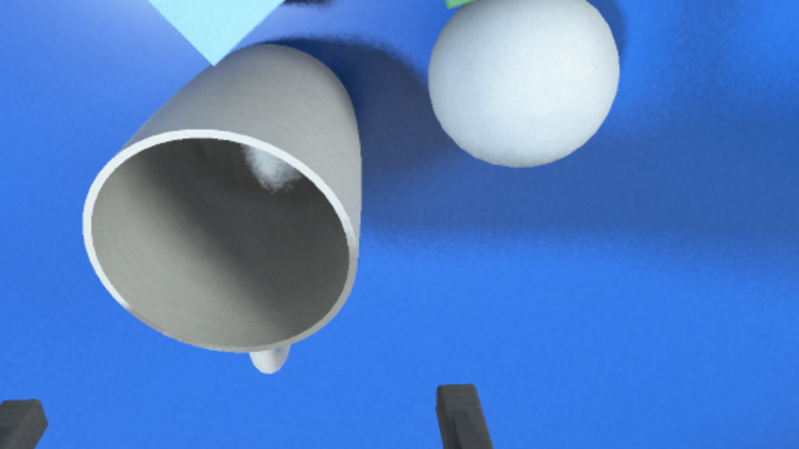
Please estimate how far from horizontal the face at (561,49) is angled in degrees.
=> Approximately 36 deg.
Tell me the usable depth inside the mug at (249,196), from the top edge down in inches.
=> Approximately 3.7 inches.
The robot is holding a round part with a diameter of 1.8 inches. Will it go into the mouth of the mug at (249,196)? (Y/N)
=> Y.
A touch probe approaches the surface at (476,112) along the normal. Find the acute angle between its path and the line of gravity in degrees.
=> Approximately 37 deg.
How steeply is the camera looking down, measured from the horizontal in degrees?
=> Approximately 56 deg.
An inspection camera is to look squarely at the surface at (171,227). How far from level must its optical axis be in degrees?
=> Approximately 2 deg.
